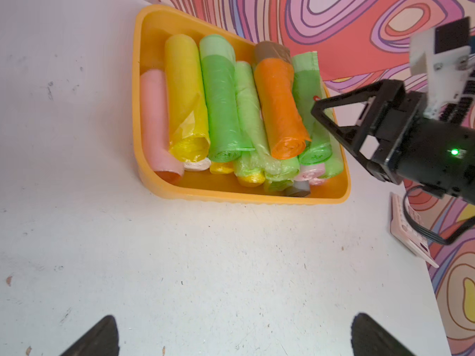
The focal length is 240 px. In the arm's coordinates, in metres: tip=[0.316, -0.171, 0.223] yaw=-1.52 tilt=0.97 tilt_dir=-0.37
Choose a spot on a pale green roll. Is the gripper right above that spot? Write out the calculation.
Pale green roll: at (279, 169)
Where the gripper would land: (136, 309)
Gap right in the image ≈ 0.128 m
Gap up in the image ≈ 0.148 m
Image right, in the arm's axes = (cos(yaw), sin(yaw)) = (cos(-1.52), sin(-1.52)) = (0.051, -0.999)
Image up, in the arm's axes = (-sin(yaw), cos(yaw)) = (0.999, 0.051)
Move = gap right × image right + gap up × image up = 0.128 × (0.051, -0.999) + 0.148 × (0.999, 0.051) = (0.154, -0.120) m
Target = tip + move = (0.316, -0.171) + (0.154, -0.120) = (0.470, -0.291) m
Distance to move = √(0.154² + (-0.120)²) = 0.195 m
Lined up (within 0.02 m)? 0.195 ≥ 0.02, so no
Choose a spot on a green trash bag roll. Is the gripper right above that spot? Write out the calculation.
Green trash bag roll: at (307, 87)
Where the gripper would land: (136, 309)
Gap right in the image ≈ 0.166 m
Gap up in the image ≈ 0.265 m
Image right, in the arm's axes = (cos(yaw), sin(yaw)) = (cos(-1.52), sin(-1.52)) = (0.051, -0.999)
Image up, in the arm's axes = (-sin(yaw), cos(yaw)) = (0.999, 0.051)
Move = gap right × image right + gap up × image up = 0.166 × (0.051, -0.999) + 0.265 × (0.999, 0.051) = (0.273, -0.152) m
Target = tip + move = (0.316, -0.171) + (0.273, -0.152) = (0.589, -0.323) m
Distance to move = √(0.273² + (-0.152)²) = 0.312 m
Lined up (within 0.02 m)? 0.312 ≥ 0.02, so no
